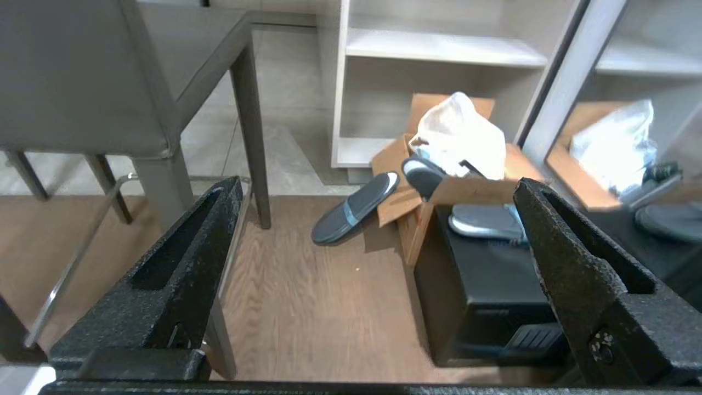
Pixel [379, 106] farther than pixel [44, 204] by, in millimeters? Reply in plain English.
That's about 349 mm.
dist pixel [540, 327] to pixel [237, 158], in millimeters? Reply in plain English.
They're about 1016 mm apart.
Pixel [237, 158] vs pixel [540, 327]: is the first one farther from the camera? Write 1 for yes and 0 for no.
1
What's the front-to-back distance from pixel [664, 185] to pixel [276, 62], relative to the camera, in millimeters? Reply in plain English.
Looks like 1005 mm.
Find the depth of pixel [292, 344]. Answer in millimeters. Reply in plain English.
Estimated at 754 mm.
